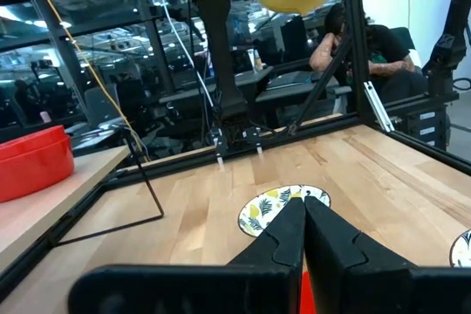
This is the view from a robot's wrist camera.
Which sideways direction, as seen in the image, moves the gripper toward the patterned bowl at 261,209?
Left.

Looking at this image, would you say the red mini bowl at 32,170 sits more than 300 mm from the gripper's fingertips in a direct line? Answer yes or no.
Yes.

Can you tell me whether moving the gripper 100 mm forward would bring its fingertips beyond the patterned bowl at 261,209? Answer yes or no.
No.

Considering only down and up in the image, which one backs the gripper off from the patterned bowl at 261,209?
Up.

